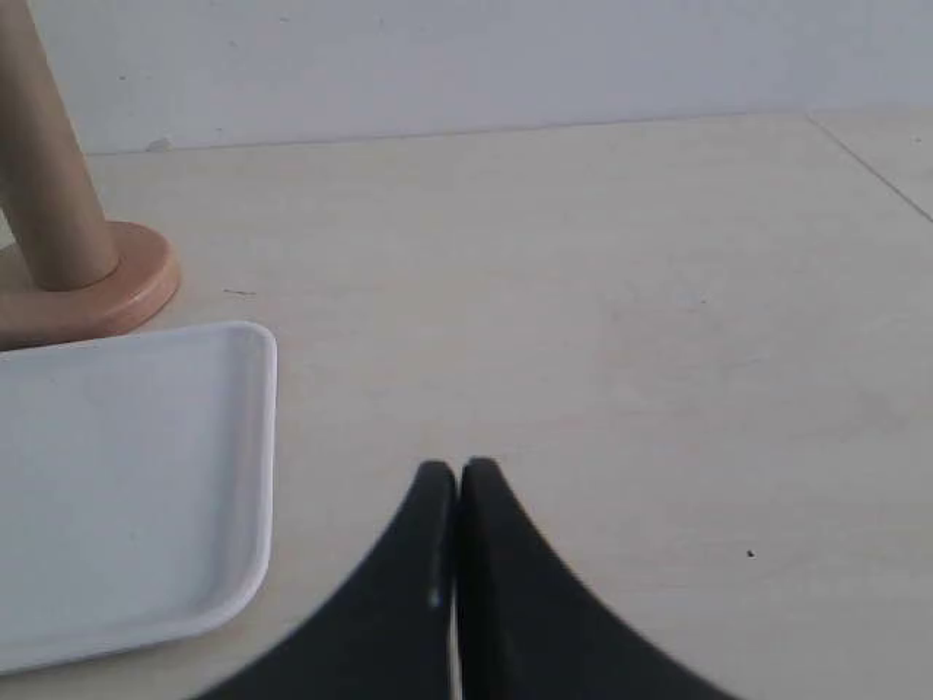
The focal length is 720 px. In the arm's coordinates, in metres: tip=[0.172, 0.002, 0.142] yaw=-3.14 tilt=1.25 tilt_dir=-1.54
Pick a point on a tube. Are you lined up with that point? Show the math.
Tube: pixel (44, 162)
Where the gripper would land if lowered straight down: below the picture
Offset right in the picture ≈ -0.224 m
Offset up in the picture ≈ 0.275 m
Picture right, in the arm's axes = (cos(yaw), sin(yaw)) = (cos(-3.14), sin(-3.14)) = (-1.000, -0.002)
Picture up, in the arm's axes = (-sin(yaw), cos(yaw)) = (0.002, -1.000)
Move = offset right · picture right + offset up · picture up = -0.224 · (-1.000, -0.002) + 0.275 · (0.002, -1.000) = (0.225, -0.275) m
Target = tip + move = (0.172, 0.002) + (0.225, -0.275) = (0.397, -0.273) m
Distance to move = √(0.225² + (-0.275)²) = 0.355 m
Lined up (within 0.02 m)? 0.355 ≥ 0.02, so no
